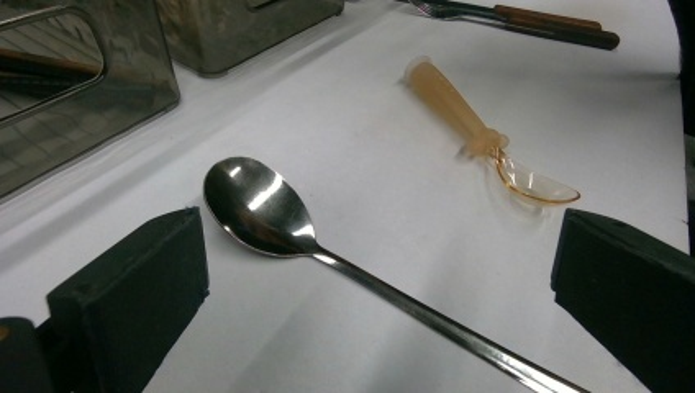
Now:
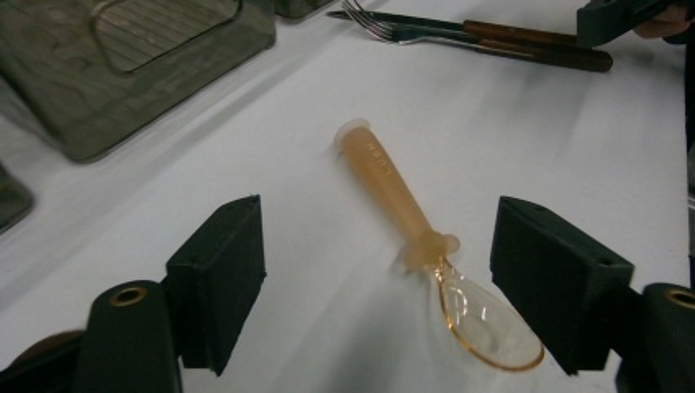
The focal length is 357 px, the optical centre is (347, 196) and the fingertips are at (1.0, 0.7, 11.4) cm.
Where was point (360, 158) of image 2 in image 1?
[427, 84]
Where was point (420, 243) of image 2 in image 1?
[479, 135]
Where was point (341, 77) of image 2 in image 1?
[399, 38]
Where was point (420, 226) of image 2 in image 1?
[477, 125]
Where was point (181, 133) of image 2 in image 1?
[280, 64]
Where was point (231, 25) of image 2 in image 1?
out of view
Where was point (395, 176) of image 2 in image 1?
[456, 93]
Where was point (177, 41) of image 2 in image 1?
out of view
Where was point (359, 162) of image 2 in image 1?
[425, 88]
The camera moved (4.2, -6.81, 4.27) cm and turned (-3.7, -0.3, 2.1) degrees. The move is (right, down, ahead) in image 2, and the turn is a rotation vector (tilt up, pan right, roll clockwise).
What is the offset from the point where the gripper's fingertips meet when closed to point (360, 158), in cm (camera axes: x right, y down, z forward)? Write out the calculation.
Same point in image 1: (427, 84)
Lens distortion: small
With the camera's turn undone = (427, 84) rotated by (3.7, 0.3, -2.1) degrees = (426, 55)
Parallax in y = 55 - 158 = -103 px
Pixels from centre = 55 - 196 = -141 px
Depth = (focal length * move down - pixels from centre * move ahead) / parallax = (357 * (-6.81) - (-141) * 4.27) / (-103) = (-2431.17 - (-602.07)) / (-103) = -1829.1 / (-103) = 17.8 cm
Right of the camera = (x - centre x) * depth / focal length = (360 - 347) * 17.8 / 357 = 0.6 cm
Down from the camera = (y - centre y) * depth / focal length = (158 - 196) * 17.8 / 357 = -1.9 cm
From the fingertips = (right, down, depth) - fingertips = (0.6, -1.9, 17.8) - (1.0, 0.7, 11.4) = (-0.4, -2.6, 6.4) cm
Would closing now pinch that exact spot? no
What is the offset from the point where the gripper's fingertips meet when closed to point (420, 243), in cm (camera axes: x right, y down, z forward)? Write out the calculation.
Same point in image 1: (479, 135)
Lens distortion: small
With the camera's turn undone = (479, 135) rotated by (3.7, 0.3, -2.1) degrees = (480, 106)
Parallax in y = 106 - 243 = -137 px
Pixels from centre = 106 - 196 = -90 px
Depth = (focal length * move down - pixels from centre * move ahead) / parallax = (357 * (-6.81) - (-90) * 4.27) / (-137) = (-2431.17 - (-384.3)) / (-137) = -2046.87 / (-137) = 14.9 cm
Right of the camera = (x - centre x) * depth / focal length = (420 - 347) * 14.9 / 357 = 3.0 cm
Down from the camera = (y - centre y) * depth / focal length = (243 - 196) * 14.9 / 357 = 2.0 cm
From the fingertips = (right, down, depth) - fingertips = (3.0, 2.0, 14.9) - (1.0, 0.7, 11.4) = (2.0, 1.3, 3.5) cm
Would closing now pinch that exact spot? no
